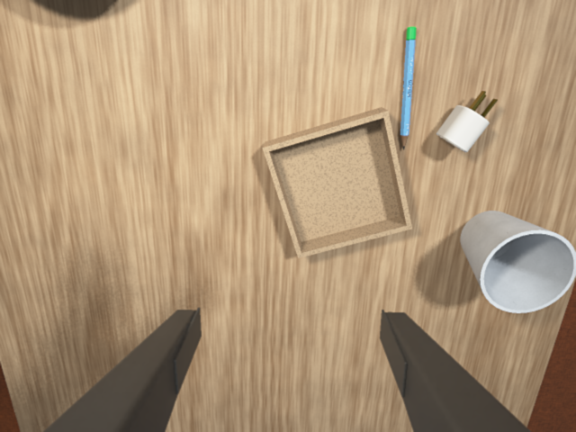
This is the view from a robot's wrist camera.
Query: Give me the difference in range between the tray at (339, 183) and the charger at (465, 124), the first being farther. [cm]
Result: 5.3 cm
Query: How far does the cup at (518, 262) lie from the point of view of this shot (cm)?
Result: 39.8 cm
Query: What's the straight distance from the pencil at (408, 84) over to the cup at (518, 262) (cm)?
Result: 20.7 cm
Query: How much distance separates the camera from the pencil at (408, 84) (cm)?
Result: 35.6 cm
